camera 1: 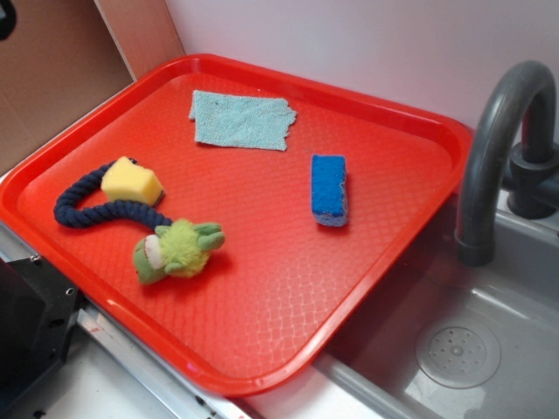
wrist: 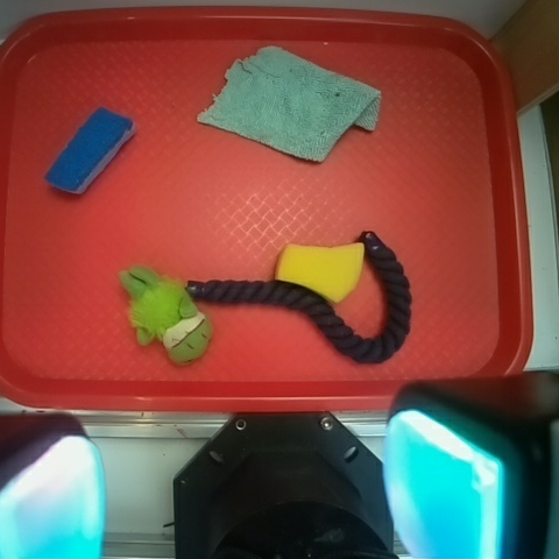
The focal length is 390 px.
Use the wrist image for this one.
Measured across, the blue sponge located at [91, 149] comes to 3.0 centimeters.
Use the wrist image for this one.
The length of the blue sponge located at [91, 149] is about 6.8 centimeters.
